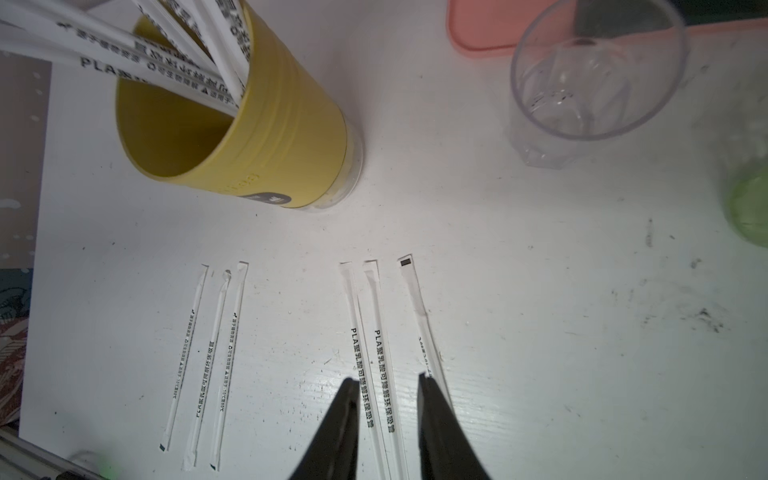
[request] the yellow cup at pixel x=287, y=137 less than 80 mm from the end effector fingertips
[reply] no
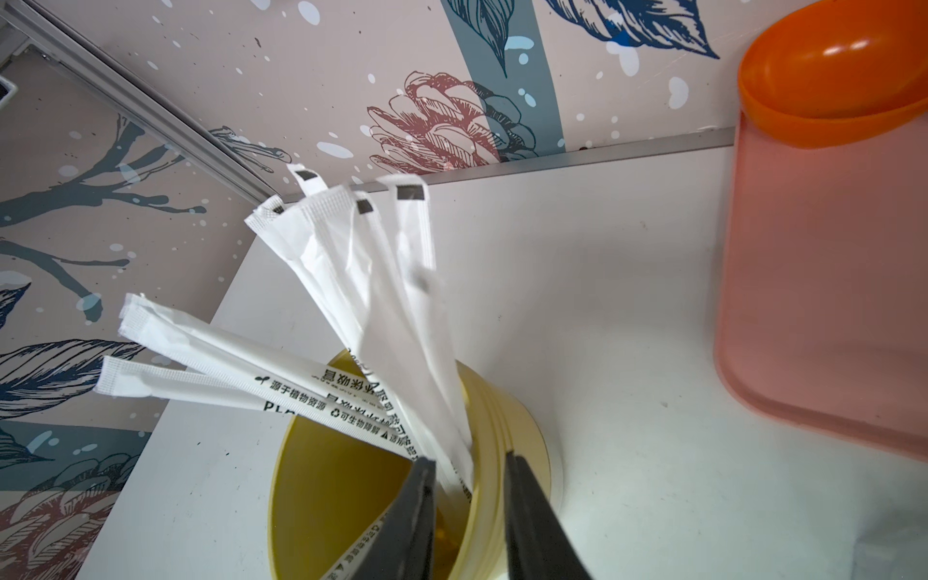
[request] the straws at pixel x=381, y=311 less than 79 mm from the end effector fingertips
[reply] yes
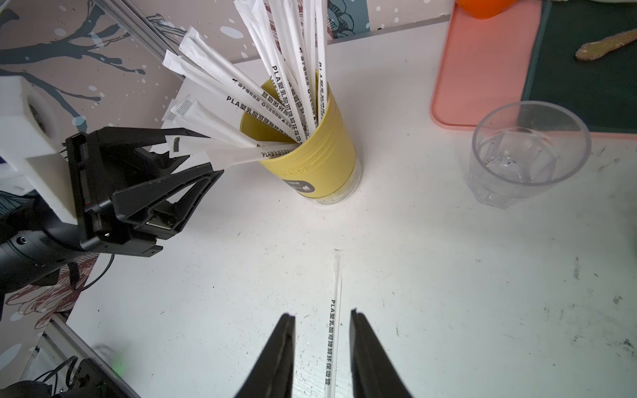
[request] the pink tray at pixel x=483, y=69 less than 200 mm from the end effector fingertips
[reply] no
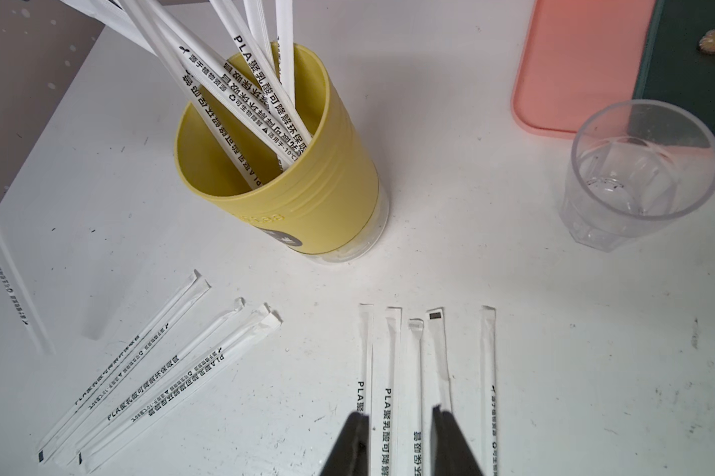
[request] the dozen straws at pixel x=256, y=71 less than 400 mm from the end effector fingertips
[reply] yes
